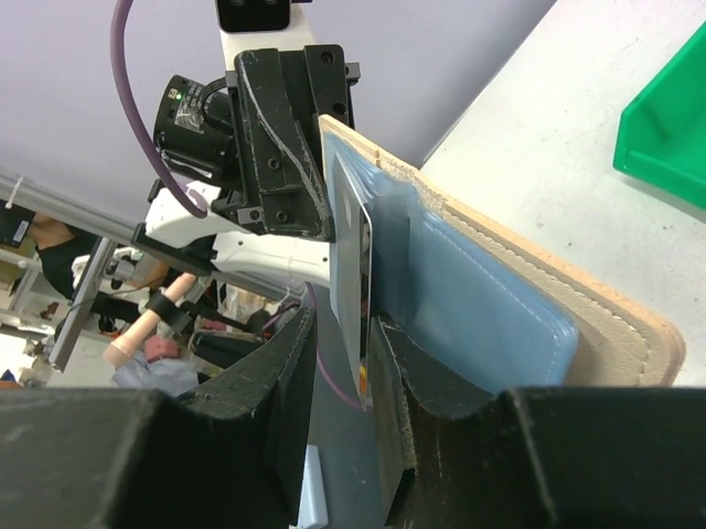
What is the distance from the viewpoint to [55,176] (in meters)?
0.67

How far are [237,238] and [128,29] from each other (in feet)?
1.04

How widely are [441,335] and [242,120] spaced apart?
189mm

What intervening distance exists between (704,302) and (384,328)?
424mm

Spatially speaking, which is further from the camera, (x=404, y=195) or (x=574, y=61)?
(x=574, y=61)

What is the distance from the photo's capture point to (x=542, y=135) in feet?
2.02

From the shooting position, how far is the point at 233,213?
416 millimetres

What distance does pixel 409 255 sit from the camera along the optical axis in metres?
0.14

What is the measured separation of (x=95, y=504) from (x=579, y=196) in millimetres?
598

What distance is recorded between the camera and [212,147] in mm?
315

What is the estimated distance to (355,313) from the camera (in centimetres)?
16.4

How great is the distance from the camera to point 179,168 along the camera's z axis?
33.5 cm

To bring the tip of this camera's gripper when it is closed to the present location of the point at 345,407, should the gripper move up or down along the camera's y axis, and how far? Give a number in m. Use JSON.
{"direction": "down", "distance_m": 0.216}

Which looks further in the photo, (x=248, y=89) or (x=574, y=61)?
(x=574, y=61)

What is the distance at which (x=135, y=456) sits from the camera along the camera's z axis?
3.1 cm

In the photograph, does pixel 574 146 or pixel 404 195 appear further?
pixel 574 146

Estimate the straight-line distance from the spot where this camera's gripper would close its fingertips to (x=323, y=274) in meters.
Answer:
0.43

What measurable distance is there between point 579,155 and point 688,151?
12.1 cm

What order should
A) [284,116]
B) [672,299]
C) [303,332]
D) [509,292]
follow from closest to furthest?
1. [509,292]
2. [303,332]
3. [284,116]
4. [672,299]

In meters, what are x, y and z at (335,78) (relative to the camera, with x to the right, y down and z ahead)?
(-0.008, -0.102, 0.239)

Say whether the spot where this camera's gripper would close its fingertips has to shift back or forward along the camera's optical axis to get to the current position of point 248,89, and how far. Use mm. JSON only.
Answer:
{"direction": "forward", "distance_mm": 81}

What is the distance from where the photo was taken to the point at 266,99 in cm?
22.8

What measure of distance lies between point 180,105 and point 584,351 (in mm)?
303

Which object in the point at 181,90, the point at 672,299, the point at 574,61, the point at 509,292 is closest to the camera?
the point at 509,292

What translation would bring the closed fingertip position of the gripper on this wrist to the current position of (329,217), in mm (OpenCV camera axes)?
(-6, -38, 35)

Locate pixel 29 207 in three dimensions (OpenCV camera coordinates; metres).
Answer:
(-0.499, -0.086, 0.666)

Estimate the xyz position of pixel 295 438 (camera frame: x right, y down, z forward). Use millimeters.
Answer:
(-12, 37, 92)
